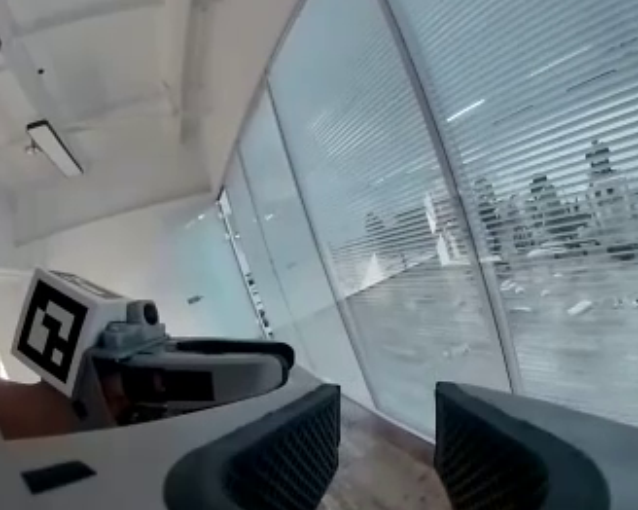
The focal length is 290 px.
camera depth of the surface at <127, 265> (feet)	13
the surface at <234, 143> depth value (feet)	9
depth to the surface at <253, 250> (feet)	11
